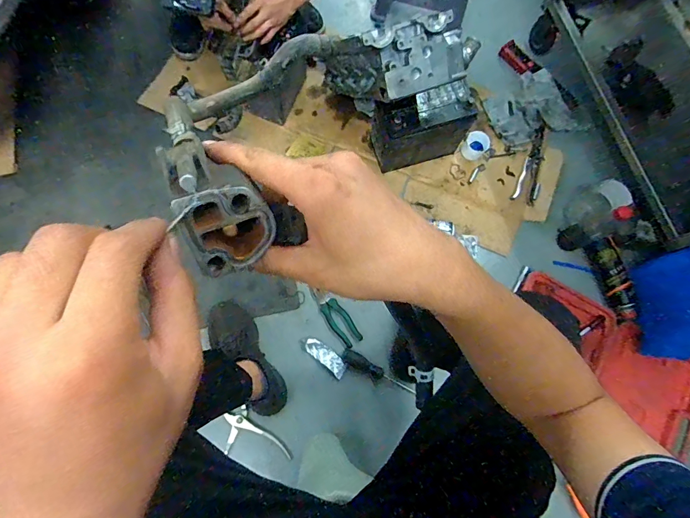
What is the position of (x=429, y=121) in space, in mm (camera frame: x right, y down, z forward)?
(214, -348, 960)

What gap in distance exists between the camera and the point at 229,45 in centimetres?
88.0

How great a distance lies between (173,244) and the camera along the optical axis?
19.6 cm

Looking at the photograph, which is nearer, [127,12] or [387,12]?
[127,12]

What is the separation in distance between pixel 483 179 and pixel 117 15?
112.1 centimetres

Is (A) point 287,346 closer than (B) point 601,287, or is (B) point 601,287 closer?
(A) point 287,346

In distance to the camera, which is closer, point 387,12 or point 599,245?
point 599,245

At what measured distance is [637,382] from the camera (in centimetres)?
101.0

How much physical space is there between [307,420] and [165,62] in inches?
42.74

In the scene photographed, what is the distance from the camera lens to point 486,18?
1379 millimetres

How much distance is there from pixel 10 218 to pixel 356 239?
1281 mm

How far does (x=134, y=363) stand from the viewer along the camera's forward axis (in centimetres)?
14.2

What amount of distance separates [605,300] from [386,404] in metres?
0.68

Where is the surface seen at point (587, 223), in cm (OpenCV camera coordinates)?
(70.7, -10.4, 110.3)

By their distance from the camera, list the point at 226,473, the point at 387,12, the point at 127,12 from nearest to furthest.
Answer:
1. the point at 226,473
2. the point at 127,12
3. the point at 387,12

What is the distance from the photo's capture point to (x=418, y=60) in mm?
758

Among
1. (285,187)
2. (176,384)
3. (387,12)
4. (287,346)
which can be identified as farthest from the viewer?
(387,12)

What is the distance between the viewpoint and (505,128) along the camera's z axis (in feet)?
3.72

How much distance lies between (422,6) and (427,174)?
1.695 ft

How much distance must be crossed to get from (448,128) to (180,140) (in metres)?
0.90

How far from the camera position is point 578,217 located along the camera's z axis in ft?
3.60

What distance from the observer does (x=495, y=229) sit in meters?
1.08

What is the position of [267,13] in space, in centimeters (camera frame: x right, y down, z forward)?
(-17.2, -54.5, 84.0)
